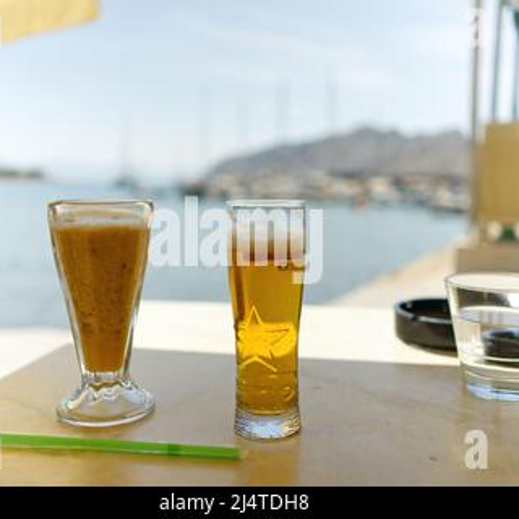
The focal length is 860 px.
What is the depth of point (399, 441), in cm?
57.2
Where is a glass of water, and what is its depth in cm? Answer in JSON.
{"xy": [501, 330], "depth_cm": 65.9}
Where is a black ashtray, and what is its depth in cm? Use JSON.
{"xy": [425, 323], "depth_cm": 79.8}
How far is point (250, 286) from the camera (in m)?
0.56
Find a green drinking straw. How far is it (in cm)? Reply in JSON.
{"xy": [85, 445], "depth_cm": 55.8}
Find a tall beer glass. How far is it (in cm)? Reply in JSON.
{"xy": [266, 313], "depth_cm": 56.8}
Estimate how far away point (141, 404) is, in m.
0.63
